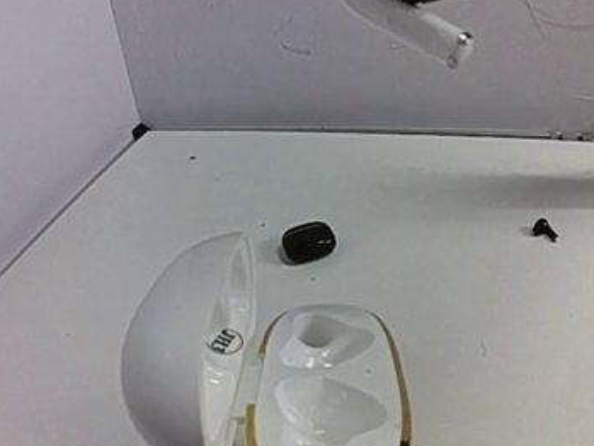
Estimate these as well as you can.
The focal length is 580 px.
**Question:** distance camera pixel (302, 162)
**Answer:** 77.3 cm.

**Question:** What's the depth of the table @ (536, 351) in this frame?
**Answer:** 44.7 cm from the camera.

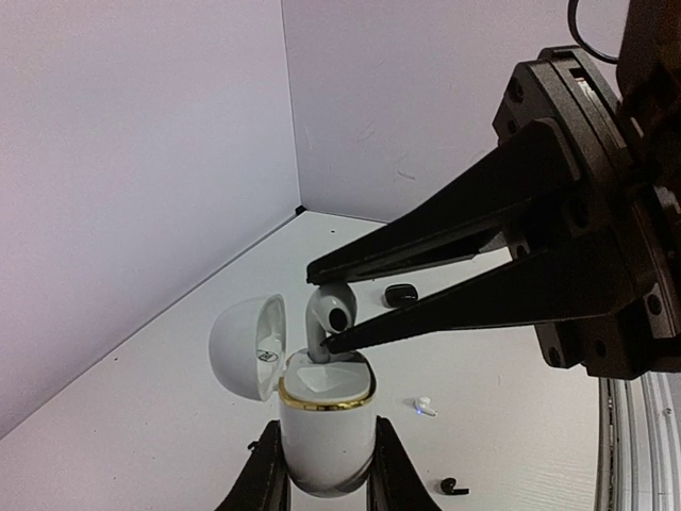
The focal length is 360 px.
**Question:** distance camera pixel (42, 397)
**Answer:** 41.9 cm.

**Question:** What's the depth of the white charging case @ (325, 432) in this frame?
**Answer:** 6.7 cm from the camera.

